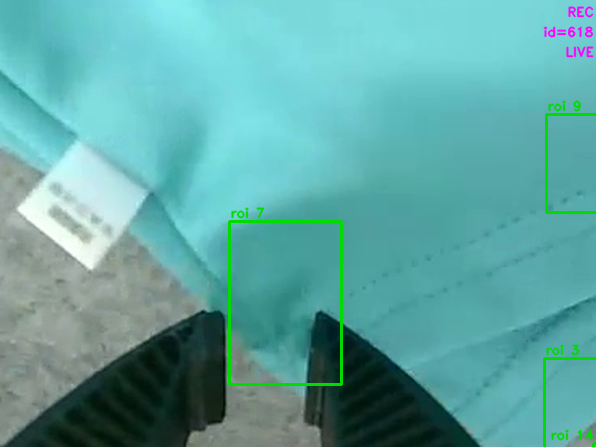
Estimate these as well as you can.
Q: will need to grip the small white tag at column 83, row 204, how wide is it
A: 0.6 inches
